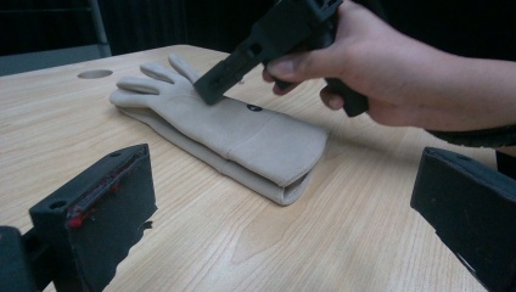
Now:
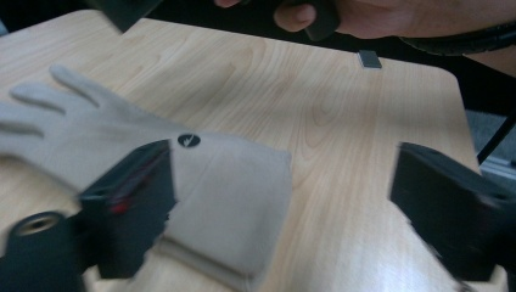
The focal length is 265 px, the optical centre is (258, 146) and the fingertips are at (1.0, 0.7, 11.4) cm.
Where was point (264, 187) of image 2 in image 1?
[305, 142]
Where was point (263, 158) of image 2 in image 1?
[307, 127]
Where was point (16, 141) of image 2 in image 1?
[139, 96]
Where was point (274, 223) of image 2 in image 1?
[309, 158]
